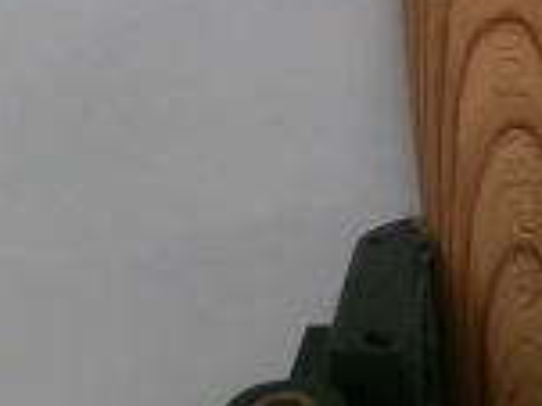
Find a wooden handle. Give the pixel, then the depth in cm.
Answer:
<515, 80>, 8.3 cm
